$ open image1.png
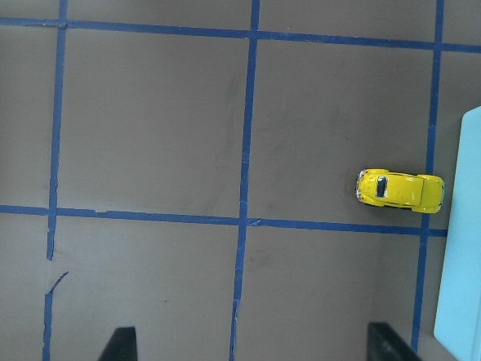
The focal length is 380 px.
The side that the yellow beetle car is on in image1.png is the right.
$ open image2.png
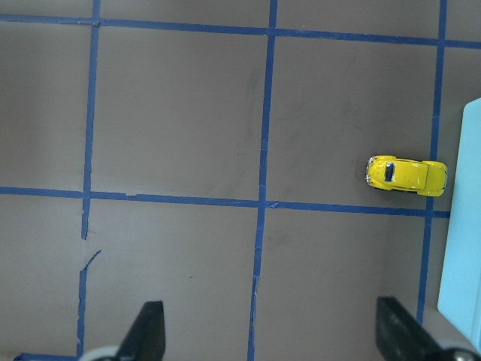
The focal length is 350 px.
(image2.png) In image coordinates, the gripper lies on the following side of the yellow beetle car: left.
